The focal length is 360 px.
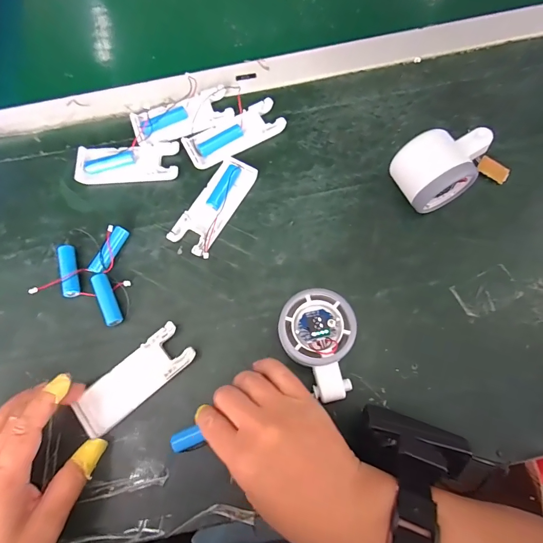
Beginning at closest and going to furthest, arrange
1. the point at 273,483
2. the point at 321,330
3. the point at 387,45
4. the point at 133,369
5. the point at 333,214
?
the point at 273,483 → the point at 321,330 → the point at 133,369 → the point at 333,214 → the point at 387,45

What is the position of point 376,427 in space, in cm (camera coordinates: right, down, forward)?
(7.4, 10.9, 25.2)

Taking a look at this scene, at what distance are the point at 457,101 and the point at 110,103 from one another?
38.1 cm

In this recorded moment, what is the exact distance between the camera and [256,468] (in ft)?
0.737

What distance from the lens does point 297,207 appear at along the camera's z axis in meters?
0.361

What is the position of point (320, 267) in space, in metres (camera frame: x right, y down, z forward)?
(0.046, -0.004, 0.344)

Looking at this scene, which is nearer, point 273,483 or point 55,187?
point 273,483

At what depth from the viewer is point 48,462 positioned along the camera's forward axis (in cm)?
30.1

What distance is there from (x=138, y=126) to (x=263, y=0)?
121.1 centimetres

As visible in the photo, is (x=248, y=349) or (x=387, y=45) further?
(x=387, y=45)

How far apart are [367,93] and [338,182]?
4.52 inches

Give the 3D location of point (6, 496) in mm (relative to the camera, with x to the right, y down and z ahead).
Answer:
(-176, 150, 239)

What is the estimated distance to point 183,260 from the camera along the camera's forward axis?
353mm

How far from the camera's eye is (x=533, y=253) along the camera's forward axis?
335mm

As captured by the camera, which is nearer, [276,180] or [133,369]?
[133,369]

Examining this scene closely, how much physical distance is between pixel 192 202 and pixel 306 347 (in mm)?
189

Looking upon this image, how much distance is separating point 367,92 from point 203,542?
0.519 m

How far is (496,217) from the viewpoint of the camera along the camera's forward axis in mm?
345

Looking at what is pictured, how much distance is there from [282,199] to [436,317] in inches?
7.20

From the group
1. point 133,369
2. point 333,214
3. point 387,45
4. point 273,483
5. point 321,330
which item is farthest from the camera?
point 387,45

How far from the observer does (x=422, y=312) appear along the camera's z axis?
325 millimetres

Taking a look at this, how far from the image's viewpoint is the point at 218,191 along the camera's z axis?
357 millimetres

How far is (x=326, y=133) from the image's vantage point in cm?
38.5
